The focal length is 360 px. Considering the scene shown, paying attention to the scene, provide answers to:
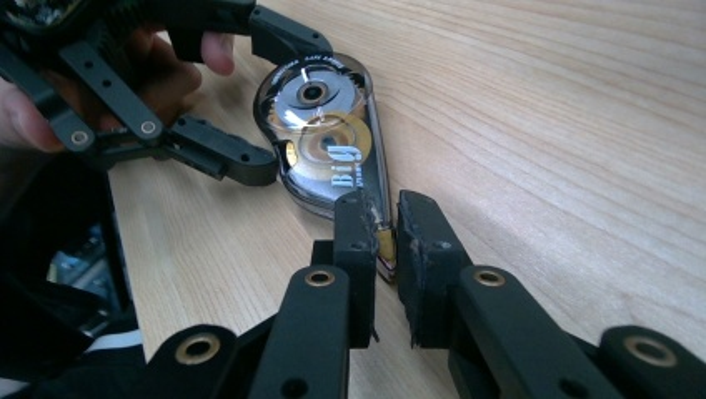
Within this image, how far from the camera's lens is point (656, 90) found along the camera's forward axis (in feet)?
0.34

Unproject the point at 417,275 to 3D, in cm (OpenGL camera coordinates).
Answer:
(1.3, -1.5, -7.3)

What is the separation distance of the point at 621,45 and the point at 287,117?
0.380ft

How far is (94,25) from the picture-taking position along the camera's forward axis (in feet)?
0.46

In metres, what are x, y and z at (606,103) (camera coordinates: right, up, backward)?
(0.077, 0.029, -0.109)

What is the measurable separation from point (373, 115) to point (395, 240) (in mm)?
50

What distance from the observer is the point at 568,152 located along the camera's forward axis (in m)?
0.11

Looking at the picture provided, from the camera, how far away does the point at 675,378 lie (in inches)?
1.80

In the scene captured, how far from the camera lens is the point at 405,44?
16.5 centimetres

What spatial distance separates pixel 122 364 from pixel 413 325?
0.22 metres

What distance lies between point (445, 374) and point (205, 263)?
0.10 meters

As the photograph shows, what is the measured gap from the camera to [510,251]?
0.326 ft

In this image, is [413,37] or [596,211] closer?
[596,211]

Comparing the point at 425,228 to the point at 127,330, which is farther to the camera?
the point at 127,330

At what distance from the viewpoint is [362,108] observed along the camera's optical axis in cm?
12.5

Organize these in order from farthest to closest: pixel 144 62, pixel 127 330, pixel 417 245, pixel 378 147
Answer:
pixel 127 330 → pixel 144 62 → pixel 378 147 → pixel 417 245

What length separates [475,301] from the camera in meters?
0.06
